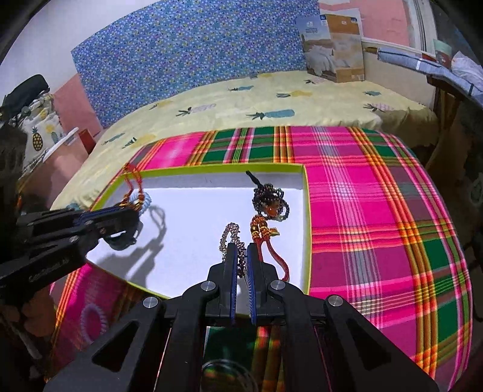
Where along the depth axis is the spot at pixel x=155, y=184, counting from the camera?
0.255 meters
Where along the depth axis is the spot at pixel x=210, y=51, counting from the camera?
0.972 meters
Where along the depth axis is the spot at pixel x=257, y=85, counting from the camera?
0.976 meters
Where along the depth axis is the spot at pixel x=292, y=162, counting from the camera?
0.245 meters
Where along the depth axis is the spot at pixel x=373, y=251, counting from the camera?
0.134 meters
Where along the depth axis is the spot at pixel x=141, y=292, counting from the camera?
0.147 meters
